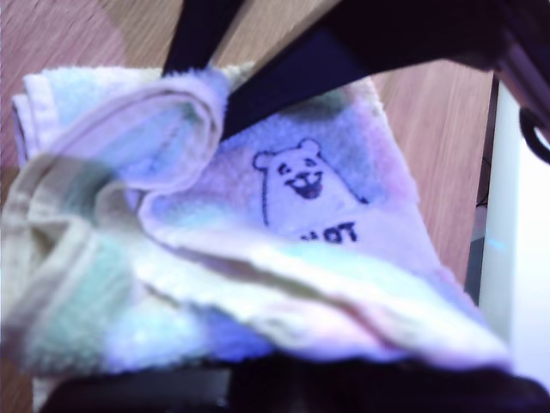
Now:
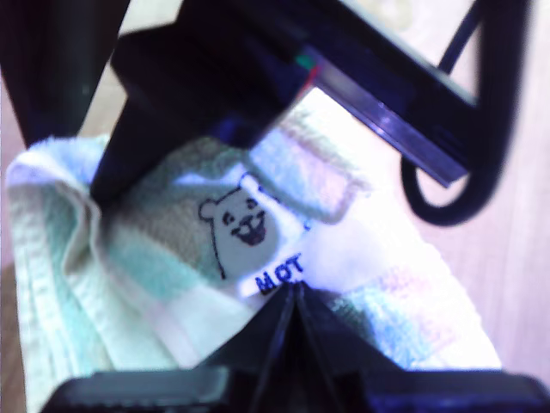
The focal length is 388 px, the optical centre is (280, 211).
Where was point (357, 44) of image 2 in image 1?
moved
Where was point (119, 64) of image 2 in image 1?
moved
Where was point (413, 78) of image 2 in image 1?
moved
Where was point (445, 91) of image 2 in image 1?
moved
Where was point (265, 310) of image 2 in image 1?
on the gripper
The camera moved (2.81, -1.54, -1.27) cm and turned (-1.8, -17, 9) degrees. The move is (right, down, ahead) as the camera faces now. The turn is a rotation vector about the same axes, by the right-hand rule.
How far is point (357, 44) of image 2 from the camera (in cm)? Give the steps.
Same point in image 1: it moved, so can't triangulate
Depth: about 7.4 cm
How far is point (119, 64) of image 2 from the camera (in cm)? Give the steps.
Same point in image 1: it moved, so can't triangulate
Depth: about 7.2 cm
